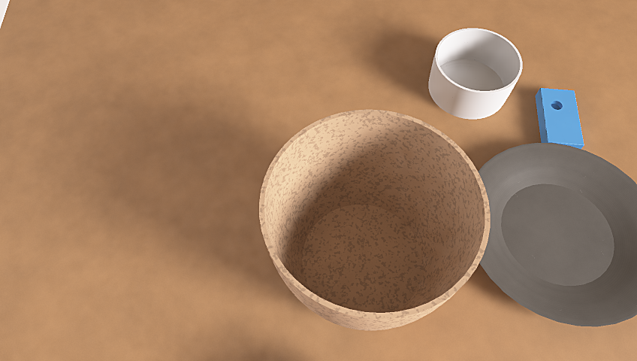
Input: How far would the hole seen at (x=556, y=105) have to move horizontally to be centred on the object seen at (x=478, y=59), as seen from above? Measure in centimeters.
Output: Around 11.0 cm
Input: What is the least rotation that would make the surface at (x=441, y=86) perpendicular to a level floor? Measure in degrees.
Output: Around 1 degree
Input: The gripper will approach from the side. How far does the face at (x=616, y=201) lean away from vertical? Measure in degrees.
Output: Around 65 degrees
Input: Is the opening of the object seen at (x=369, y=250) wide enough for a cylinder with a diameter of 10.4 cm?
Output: Yes
